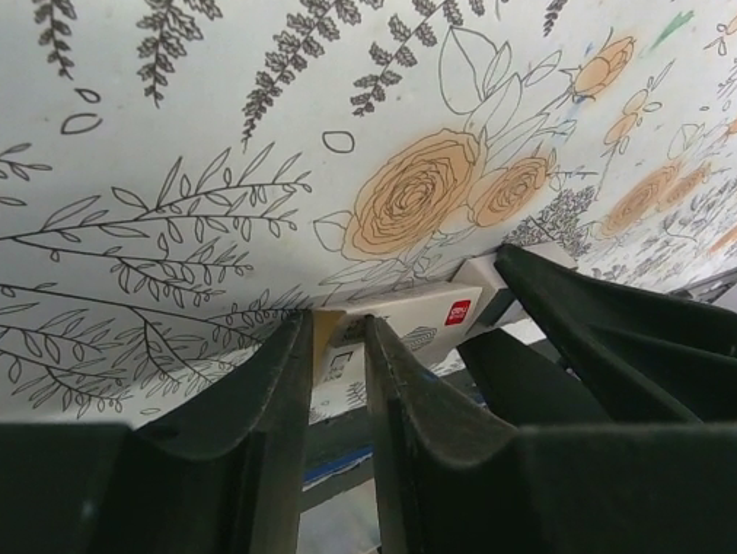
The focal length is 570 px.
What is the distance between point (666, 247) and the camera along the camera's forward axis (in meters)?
0.344

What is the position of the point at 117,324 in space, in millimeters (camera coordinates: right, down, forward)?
(-49, 9, 108)

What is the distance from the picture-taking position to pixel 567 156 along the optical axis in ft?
0.550

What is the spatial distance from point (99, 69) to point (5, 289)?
1.58 inches

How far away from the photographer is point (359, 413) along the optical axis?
0.260 meters

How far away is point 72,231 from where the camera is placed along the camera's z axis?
0.280 feet

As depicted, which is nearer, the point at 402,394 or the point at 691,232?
the point at 402,394

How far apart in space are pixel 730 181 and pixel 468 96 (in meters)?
0.260

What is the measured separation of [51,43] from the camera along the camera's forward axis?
63 mm

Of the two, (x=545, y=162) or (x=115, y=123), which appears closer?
(x=115, y=123)

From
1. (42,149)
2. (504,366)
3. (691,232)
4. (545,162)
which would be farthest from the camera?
(691,232)

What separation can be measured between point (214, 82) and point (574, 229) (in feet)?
0.569

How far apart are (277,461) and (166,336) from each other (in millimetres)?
51

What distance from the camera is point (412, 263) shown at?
0.163m

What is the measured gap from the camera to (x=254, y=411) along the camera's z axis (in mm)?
83

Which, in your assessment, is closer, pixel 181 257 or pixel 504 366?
pixel 181 257

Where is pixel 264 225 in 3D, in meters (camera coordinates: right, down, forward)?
(-0.020, -0.010, 0.111)

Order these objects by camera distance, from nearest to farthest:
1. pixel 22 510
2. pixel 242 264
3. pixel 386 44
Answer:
pixel 22 510 < pixel 386 44 < pixel 242 264

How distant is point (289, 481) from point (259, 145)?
57mm

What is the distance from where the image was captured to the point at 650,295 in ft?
0.597

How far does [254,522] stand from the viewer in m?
0.061

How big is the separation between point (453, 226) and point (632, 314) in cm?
6.8

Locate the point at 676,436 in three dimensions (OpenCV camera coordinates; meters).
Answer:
(0.018, 0.009, 0.035)
